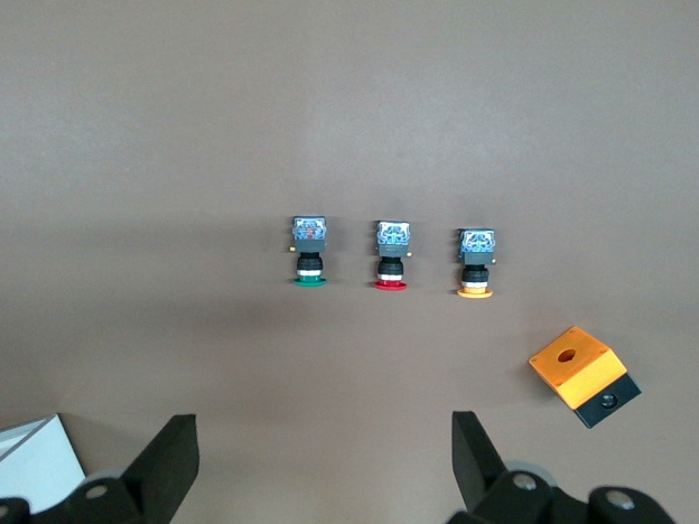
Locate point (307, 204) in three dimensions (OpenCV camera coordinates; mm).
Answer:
(-47, -65, 492)

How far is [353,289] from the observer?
1.676 ft

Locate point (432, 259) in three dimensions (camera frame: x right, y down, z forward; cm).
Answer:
(9.7, -0.3, 50.5)

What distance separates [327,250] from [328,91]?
0.174 metres

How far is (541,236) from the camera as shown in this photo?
500 mm

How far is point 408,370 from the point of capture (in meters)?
0.531

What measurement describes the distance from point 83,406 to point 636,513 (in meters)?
0.608

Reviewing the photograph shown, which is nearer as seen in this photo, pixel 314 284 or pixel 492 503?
pixel 492 503

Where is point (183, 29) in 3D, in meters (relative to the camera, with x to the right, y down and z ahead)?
(-0.175, -0.245, 0.454)

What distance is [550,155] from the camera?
0.481 m

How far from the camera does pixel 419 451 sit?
554mm

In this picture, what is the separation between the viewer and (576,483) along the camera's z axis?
1.852 feet

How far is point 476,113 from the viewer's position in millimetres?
472

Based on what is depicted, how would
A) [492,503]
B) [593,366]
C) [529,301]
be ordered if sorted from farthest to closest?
[529,301] > [593,366] > [492,503]

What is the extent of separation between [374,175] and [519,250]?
190 mm

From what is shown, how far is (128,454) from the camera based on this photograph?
55.0 centimetres

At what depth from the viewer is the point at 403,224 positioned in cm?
47.3

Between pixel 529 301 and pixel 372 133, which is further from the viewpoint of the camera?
pixel 529 301

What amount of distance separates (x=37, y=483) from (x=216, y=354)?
23.1 cm

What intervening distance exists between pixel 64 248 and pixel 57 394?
18.6 centimetres

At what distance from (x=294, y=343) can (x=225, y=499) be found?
239mm

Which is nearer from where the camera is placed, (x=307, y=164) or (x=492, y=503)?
(x=492, y=503)

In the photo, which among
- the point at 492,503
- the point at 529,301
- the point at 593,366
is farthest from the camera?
the point at 529,301
